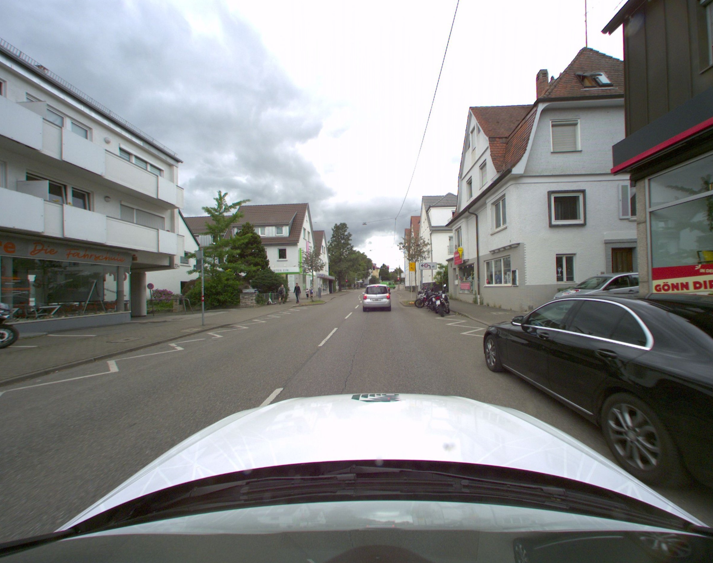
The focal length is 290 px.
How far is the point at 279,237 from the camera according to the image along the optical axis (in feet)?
117

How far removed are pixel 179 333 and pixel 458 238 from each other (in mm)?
19230

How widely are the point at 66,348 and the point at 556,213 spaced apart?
702 inches

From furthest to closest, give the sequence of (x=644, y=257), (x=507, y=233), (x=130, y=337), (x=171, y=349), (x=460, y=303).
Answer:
(x=460, y=303) → (x=507, y=233) → (x=130, y=337) → (x=171, y=349) → (x=644, y=257)

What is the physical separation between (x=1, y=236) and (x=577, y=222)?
2144 centimetres

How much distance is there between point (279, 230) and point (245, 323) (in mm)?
23806

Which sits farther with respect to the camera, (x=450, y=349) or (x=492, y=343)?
(x=450, y=349)

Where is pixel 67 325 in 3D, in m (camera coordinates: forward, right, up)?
(12.01, -11.32, -1.70)

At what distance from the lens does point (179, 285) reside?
29.3 metres

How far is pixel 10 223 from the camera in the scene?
30.6ft

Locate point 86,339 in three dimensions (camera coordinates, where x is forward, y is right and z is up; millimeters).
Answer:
(9256, -8178, -1738)

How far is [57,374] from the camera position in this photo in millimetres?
6042

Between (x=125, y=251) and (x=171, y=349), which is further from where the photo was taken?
(x=125, y=251)

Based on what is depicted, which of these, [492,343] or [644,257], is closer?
[492,343]

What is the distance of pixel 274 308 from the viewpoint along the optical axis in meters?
21.7

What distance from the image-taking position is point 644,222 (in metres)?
6.56

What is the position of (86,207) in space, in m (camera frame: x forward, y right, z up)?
(13.16, -11.60, 3.12)

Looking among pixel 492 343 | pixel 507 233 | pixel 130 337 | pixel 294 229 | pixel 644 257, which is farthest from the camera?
pixel 294 229

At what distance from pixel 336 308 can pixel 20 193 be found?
589 inches

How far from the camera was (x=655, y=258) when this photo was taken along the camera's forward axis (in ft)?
21.3

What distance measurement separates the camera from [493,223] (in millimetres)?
15209

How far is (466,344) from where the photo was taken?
23.6 ft

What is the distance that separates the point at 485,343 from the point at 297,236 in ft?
106
